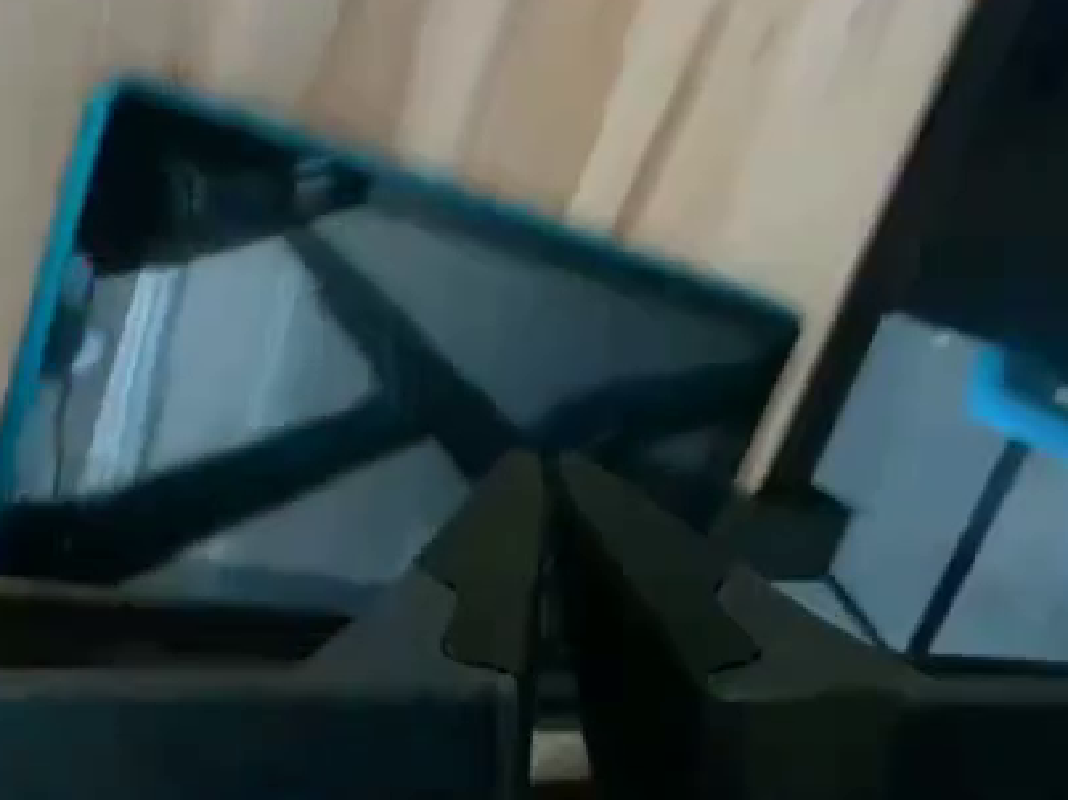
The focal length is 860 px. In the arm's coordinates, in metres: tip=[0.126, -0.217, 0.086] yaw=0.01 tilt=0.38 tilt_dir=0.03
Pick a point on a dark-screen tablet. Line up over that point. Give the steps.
Dark-screen tablet: pixel (374, 358)
Where the gripper would land: (337, 283)
Gap right in the picture ≈ 0.008 m
Gap up in the picture ≈ -0.021 m
Picture right, in the arm's axes = (cos(yaw), sin(yaw)) = (cos(0.01), sin(0.01)) = (1.000, 0.010)
Picture up, in the arm's axes = (-sin(yaw), cos(yaw)) = (-0.010, 1.000)
Move = gap right × picture right + gap up × picture up = 0.008 × (1.000, 0.010) + (-0.021) × (-0.010, 1.000) = (0.008, -0.021) m
Target = tip + move = (0.126, -0.217) + (0.008, -0.021) = (0.134, -0.238) m
Length of the move = √(0.008² + (-0.021)²) = 0.022 m
Lined up before the move (within 0.02 m)? 0.022 ≥ 0.02, so no
